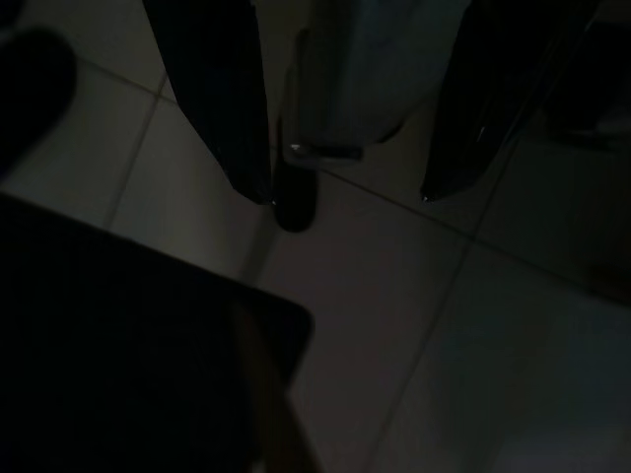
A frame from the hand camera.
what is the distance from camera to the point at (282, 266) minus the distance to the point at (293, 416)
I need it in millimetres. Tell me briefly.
296 millimetres behind.
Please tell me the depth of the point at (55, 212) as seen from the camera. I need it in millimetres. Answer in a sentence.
It's about 657 millimetres away.
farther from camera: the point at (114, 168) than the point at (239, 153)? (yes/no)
yes
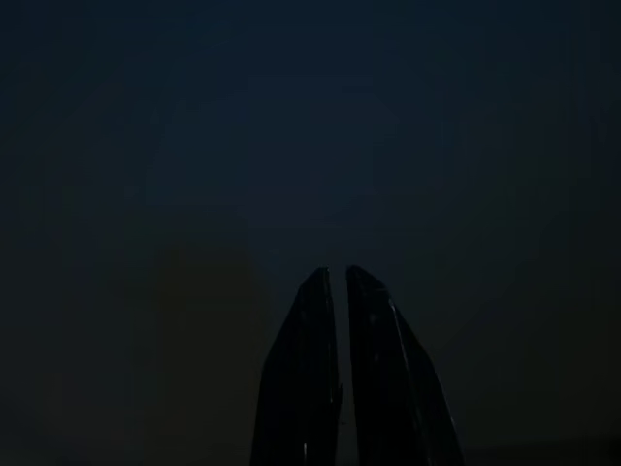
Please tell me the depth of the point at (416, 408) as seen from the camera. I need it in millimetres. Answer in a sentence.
It's about 68 millimetres away.
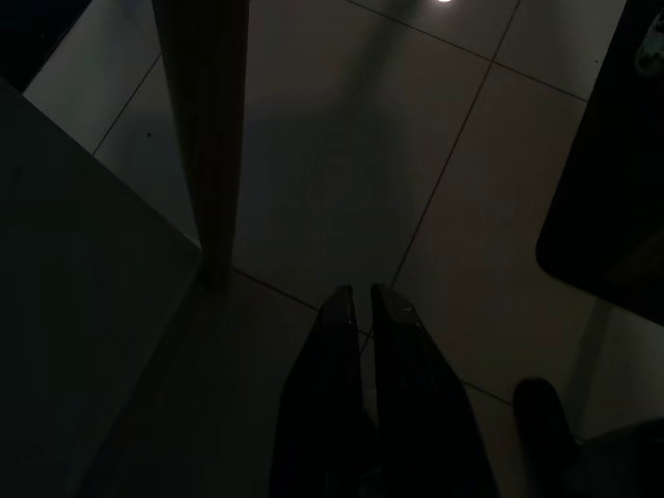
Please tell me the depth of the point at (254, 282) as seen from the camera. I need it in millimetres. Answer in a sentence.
It's about 711 millimetres away.
